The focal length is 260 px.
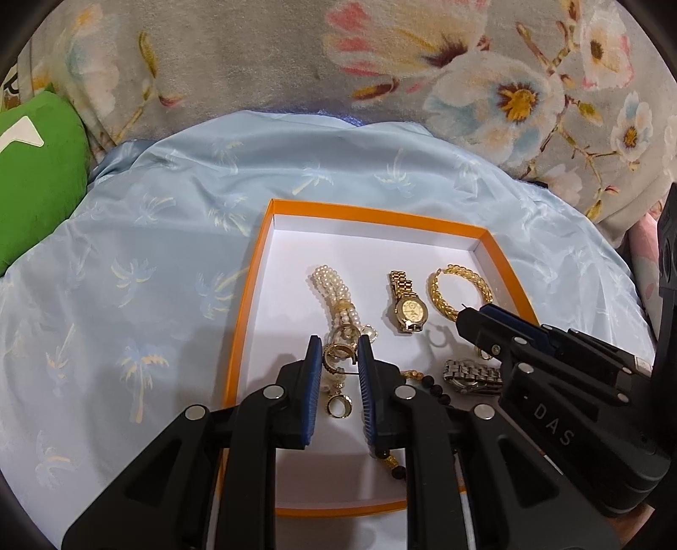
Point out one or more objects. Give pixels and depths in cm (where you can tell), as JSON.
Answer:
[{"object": "open gold bangle", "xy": [448, 291]}, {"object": "open orange box", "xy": [372, 214], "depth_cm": 21.3}, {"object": "gold drop earring", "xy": [338, 406], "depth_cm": 13.1}, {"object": "silver watch", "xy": [470, 374], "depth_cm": 14.0}, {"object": "green cushion", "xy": [38, 178]}, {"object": "pale blue satin cloth", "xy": [148, 236], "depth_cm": 18.3}]

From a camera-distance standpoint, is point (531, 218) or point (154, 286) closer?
point (154, 286)

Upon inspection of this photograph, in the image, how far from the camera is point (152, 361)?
124 millimetres

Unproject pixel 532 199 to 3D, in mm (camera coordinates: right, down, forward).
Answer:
(289, -113, 297)

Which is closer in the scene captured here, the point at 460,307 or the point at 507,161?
the point at 460,307

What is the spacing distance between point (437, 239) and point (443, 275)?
39 mm

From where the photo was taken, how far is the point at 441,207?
0.803 ft

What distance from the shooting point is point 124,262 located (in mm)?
160

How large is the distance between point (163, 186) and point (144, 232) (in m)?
0.06

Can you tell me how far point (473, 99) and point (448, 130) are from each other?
0.199 ft

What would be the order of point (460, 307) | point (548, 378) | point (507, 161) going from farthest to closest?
point (507, 161)
point (460, 307)
point (548, 378)

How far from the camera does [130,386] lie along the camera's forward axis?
0.359 ft

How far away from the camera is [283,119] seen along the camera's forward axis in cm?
24.0

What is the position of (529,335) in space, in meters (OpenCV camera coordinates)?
(0.107, 0.034, 0.114)

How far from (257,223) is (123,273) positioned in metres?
0.13

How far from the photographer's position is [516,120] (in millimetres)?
253

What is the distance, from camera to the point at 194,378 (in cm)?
12.5

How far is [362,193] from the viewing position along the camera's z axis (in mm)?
246
